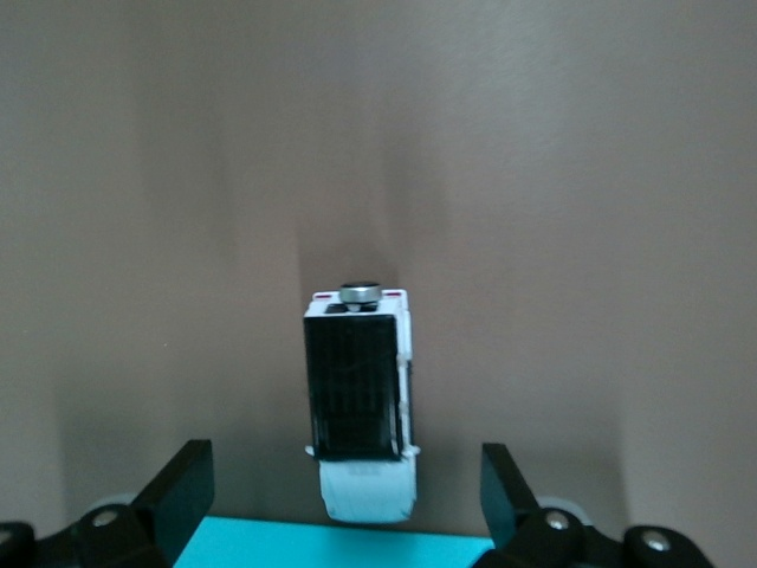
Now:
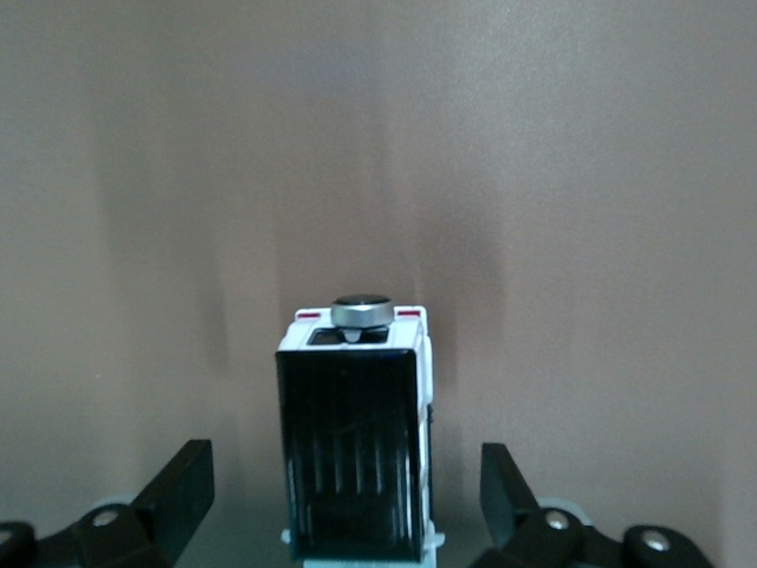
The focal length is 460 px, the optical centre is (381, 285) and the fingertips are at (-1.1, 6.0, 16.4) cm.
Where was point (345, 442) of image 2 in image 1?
[349, 377]
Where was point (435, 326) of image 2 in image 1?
[413, 304]
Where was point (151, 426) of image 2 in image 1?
[194, 390]
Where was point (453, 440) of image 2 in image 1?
[428, 387]
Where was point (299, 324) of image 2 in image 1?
[317, 302]
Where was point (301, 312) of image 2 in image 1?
[317, 295]
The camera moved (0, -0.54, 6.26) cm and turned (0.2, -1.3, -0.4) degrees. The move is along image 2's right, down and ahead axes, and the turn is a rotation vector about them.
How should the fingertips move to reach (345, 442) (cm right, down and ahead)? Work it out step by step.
Match in image 1: (349, 377)
Lens distortion: small
Corrected for the turn = (349, 377) rotated by (-0.2, 1.3, 0.4) degrees = (359, 378)
Shift in y = 378 - 442 = -64 px
Pixels from centre = 378 - 285 = 93 px
Depth = (focal length · move down - pixels from centre · move ahead) / shift = (460 · (-0.54) - 93 · 6.26) / (-64) = (-248.4 - 582.18) / (-64) = -830.58 / (-64) = 13.0 cm
Right of the camera = (x - centre x) · depth / focal length = (345 - 381) · 13.0 / 460 = -1.0 cm
Down from the camera = (y - centre y) · depth / focal length = (442 - 285) · 13.0 / 460 = 4.4 cm
Offset = (right, down, depth) - fingertips = (-1.0, 4.4, 13.0) - (-1.1, 6.0, 16.4) = (0.1, -1.6, -3.4) cm
Between the fingers? no
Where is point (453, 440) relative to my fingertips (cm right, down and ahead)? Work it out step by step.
Match in image 1: (428, 387)
Lens distortion: small
Corrected for the turn = (428, 387) rotated by (-0.2, 1.3, 0.4) degrees = (438, 389)
Shift in y = 389 - 440 = -51 px
Pixels from centre = 389 - 285 = 104 px
Depth = (focal length · move down - pixels from centre · move ahead) / shift = (460 · (-0.54) - 104 · 6.26) / (-51) = (-248.4 - 651.04) / (-51) = -899.44 / (-51) = 17.6 cm
Right of the camera = (x - centre x) · depth / focal length = (453 - 381) · 17.6 / 460 = 2.8 cm
Down from the camera = (y - centre y) · depth / focal length = (440 - 285) · 17.6 / 460 = 5.9 cm
Offset = (right, down, depth) - fingertips = (2.8, 5.9, 17.6) - (-1.1, 6.0, 16.4) = (3.9, -0.1, 1.2) cm
Between the fingers? maybe
